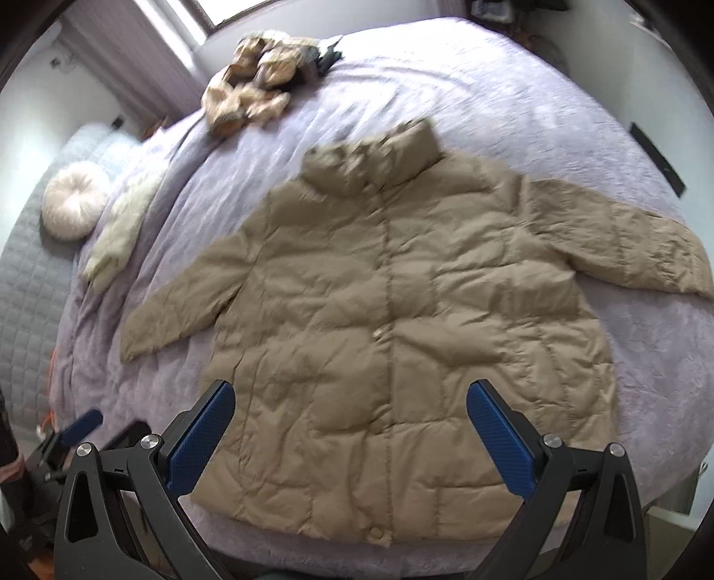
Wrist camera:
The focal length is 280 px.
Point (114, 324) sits 57.5 cm from the camera.
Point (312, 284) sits 39.2 cm from the camera.
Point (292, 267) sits 41.3 cm from the camera.
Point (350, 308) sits 34.3 cm from the camera.
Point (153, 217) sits 62.5 cm from the camera.
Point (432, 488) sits 21.8 cm from the camera.
